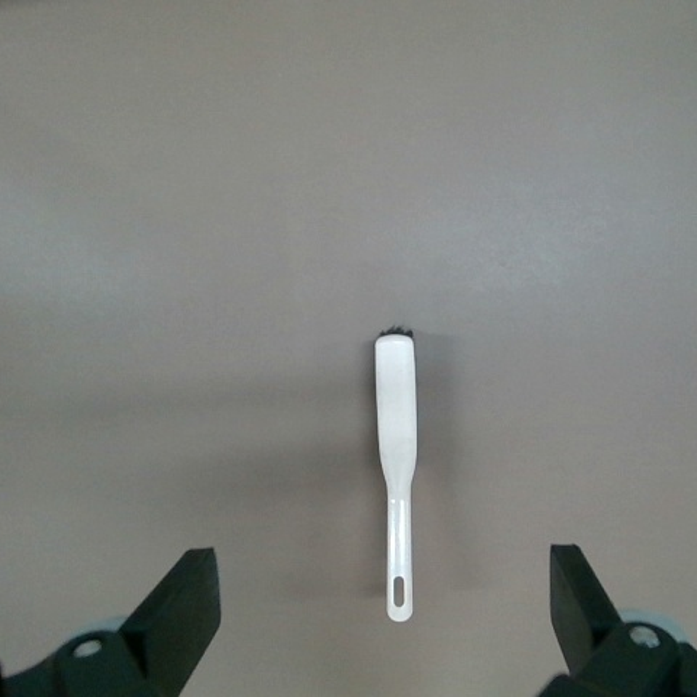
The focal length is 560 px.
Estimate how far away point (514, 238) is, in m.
0.586
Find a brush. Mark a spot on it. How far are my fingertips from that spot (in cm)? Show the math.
Where the fingertips would meet: at (384, 555), depth ≈ 16.4 cm
Brush: at (397, 437), depth ≈ 55.7 cm
Forward = object depth - fingertip depth = 55.7 - 16.4 = 39.3 cm
Right of the fingertips ≈ -1.4 cm
Down from the fingertips ≈ 2.6 cm
Straight-line distance = √(forward² + right² + down²) = √(39.3² + (-1.4)² + 2.6²) = 39.4 cm
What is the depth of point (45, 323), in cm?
60.5
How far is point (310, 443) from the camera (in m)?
0.610
